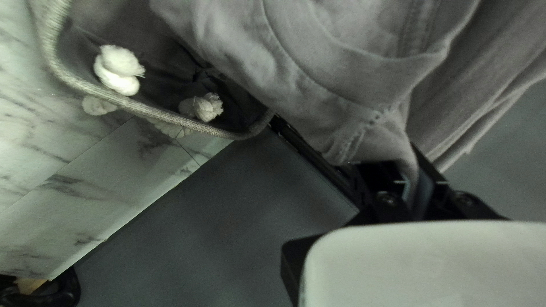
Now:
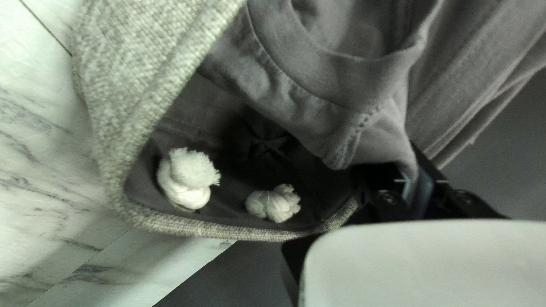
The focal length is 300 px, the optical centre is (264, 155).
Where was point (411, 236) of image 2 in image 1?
on the gripper
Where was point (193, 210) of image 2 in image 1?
[123, 94]
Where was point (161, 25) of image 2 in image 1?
out of view
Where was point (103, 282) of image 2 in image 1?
[75, 194]
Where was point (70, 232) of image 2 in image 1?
[38, 141]
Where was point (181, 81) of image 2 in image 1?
out of view
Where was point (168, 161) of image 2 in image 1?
[100, 54]
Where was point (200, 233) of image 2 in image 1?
[125, 104]
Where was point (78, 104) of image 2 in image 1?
[32, 20]
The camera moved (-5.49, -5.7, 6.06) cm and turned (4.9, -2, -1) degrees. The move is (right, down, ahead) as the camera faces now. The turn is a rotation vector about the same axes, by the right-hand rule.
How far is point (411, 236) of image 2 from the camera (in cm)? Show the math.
Match in image 1: it moves with the camera, so can't triangulate
Depth by eye ≈ 7.7 cm
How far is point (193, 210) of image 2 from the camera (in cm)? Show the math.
Match in image 1: (123, 94)
Lens distortion: small
Without the rotation = (123, 94) rotated by (-4.9, 2, 1) degrees = (138, 119)
Disparity in y = 119 - 210 = -91 px
Pixels from centre = 119 - 155 = -36 px
Depth = (focal length * move down - pixels from centre * move ahead) / disparity = (300 * (-5.7) - (-36) * 6.06) / (-91) = (-1710 - (-218.16)) / (-91) = -1491.84 / (-91) = 16.4 cm
